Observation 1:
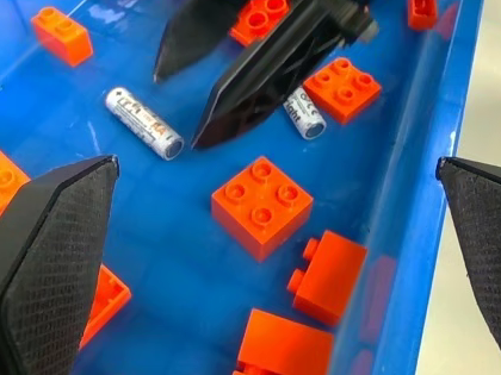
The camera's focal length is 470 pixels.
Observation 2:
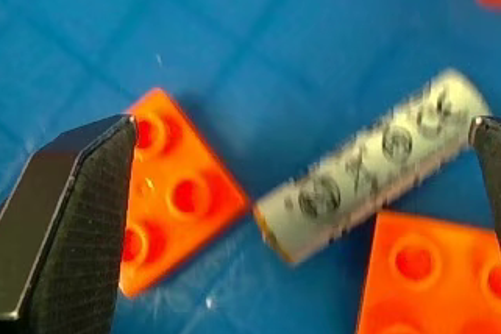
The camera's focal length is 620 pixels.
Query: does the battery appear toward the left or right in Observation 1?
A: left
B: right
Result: A
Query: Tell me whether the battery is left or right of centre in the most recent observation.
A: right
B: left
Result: A
